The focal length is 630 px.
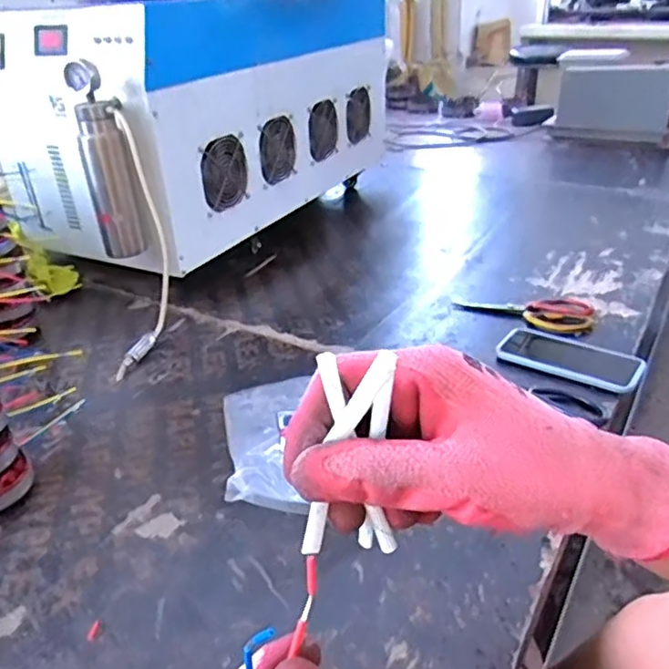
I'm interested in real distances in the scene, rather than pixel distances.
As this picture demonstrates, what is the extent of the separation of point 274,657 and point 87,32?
34.70 inches

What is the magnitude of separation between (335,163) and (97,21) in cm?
57.0

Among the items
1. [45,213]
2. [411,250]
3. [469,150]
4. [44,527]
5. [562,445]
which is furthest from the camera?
[469,150]

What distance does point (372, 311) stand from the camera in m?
0.947

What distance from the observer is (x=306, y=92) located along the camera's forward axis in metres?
1.160

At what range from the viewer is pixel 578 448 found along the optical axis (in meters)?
0.233

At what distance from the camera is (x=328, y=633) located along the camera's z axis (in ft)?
1.578

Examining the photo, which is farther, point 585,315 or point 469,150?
point 469,150

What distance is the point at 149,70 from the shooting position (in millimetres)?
836

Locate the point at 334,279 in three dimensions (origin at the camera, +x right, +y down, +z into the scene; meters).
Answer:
(-0.001, -0.093, 1.062)

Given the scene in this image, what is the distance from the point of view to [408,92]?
2.209 meters

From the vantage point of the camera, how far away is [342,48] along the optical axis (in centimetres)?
120.4

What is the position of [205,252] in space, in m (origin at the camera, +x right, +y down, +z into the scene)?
(-0.206, -0.132, 1.007)

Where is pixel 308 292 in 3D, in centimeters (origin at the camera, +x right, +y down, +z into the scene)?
(-4.2, -6.9, 102.8)

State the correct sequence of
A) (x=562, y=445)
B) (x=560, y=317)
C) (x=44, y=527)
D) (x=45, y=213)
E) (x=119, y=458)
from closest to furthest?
(x=562, y=445)
(x=44, y=527)
(x=119, y=458)
(x=560, y=317)
(x=45, y=213)

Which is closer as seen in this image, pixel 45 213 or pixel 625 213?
pixel 45 213

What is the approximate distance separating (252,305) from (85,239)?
314 millimetres

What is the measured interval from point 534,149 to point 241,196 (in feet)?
3.361

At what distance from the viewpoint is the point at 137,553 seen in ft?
1.844

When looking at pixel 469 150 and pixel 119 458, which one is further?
pixel 469 150

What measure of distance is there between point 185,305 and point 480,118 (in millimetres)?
1354

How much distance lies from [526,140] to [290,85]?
0.929 m

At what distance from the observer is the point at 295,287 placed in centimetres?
104.1
